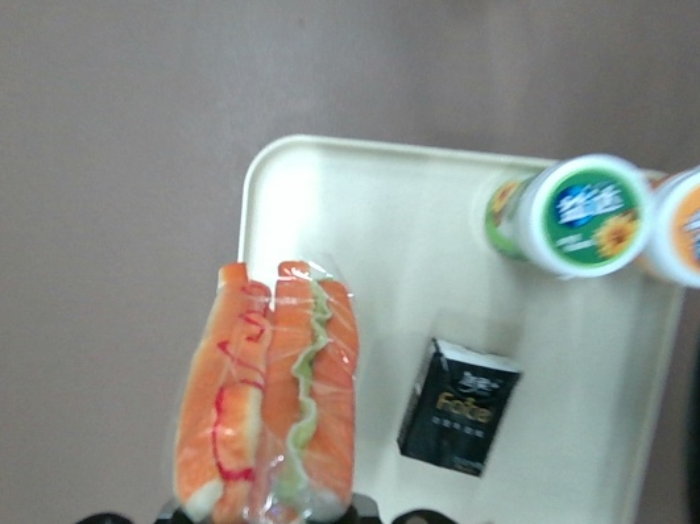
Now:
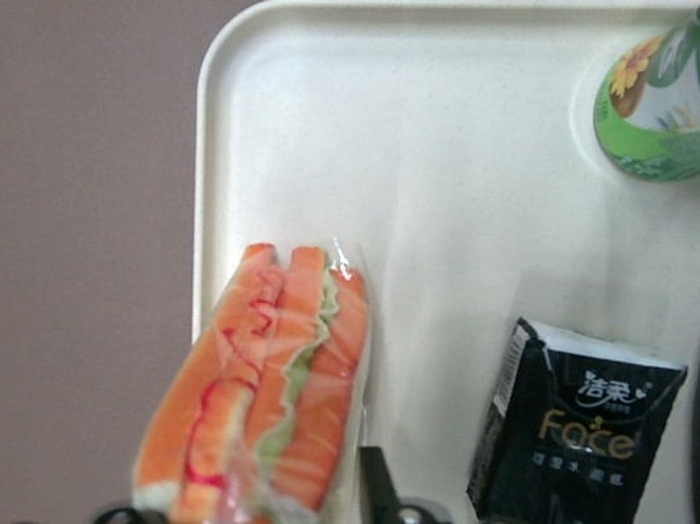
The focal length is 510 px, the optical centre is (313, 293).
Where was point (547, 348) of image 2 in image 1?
[445, 357]
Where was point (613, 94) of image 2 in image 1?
[492, 210]
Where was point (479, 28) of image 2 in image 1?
[419, 160]
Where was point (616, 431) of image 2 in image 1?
[480, 406]
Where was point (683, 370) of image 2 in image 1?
[518, 373]
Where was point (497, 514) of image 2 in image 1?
[412, 453]
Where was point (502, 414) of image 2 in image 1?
[418, 394]
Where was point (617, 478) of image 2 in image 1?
[480, 433]
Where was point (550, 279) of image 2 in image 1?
[453, 314]
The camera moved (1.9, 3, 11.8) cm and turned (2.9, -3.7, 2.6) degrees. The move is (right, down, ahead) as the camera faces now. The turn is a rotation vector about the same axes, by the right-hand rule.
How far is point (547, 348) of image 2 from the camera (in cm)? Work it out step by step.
Match in image 1: (445, 357)
Lens distortion: small
With the camera's turn undone = (445, 357) rotated by (-2.9, 3.7, -2.6) degrees = (485, 378)
Parallax in x = 485 - 547 = -62 px
Pixels from centre = 485 - 313 = 172 px
Depth = (focal length * move right - pixels from centre * move ahead) / parallax = (510 * 1.9 - 172 * 11.8) / (-62) = (969 - 2029.6) / (-62) = -1060.6 / (-62) = 17.1 cm
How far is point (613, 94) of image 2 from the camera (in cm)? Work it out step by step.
Match in image 1: (492, 210)
Lens distortion: small
With the camera's turn undone = (492, 210) rotated by (-2.9, 3.7, -2.6) degrees = (525, 226)
Parallax in y = 226 - 94 = 132 px
Pixels from centre = 226 - 293 = -67 px
Depth = (focal length * move down - pixels from centre * move ahead) / parallax = (510 * 3 - (-67) * 11.8) / 132 = (1530 - (-790.6)) / 132 = 2320.6 / 132 = 17.6 cm
